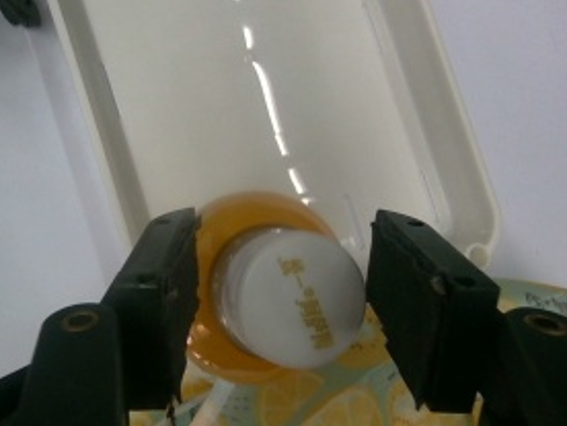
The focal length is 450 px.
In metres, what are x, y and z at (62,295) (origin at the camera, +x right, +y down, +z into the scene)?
(-0.122, 0.045, 0.234)

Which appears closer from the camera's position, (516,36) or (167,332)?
(167,332)

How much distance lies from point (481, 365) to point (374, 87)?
9.63 inches

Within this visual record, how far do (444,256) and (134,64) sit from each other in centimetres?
22.8

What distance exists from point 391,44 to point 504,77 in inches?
3.56

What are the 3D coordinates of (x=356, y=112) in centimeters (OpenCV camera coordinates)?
(4.5, -6.4, 29.1)

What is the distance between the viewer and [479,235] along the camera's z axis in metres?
0.274

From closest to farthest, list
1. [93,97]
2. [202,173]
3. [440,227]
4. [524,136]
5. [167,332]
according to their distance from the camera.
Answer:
1. [167,332]
2. [93,97]
3. [202,173]
4. [440,227]
5. [524,136]

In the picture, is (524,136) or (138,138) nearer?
(138,138)

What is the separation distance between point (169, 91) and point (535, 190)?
0.837ft

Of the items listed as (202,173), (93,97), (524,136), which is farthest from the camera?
(524,136)

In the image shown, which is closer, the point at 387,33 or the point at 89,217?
the point at 89,217

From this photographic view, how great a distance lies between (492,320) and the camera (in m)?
0.075

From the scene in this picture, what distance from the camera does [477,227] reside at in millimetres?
280

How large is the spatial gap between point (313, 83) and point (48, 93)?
0.518 ft

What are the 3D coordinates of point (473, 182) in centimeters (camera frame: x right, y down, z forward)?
(11.1, -1.8, 27.6)

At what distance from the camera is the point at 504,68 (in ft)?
1.084

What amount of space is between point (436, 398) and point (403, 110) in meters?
0.246

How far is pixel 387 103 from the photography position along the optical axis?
298mm

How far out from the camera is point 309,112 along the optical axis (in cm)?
28.2

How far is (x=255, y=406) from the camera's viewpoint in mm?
180

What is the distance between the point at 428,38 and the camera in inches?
10.87

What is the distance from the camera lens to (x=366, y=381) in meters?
0.191
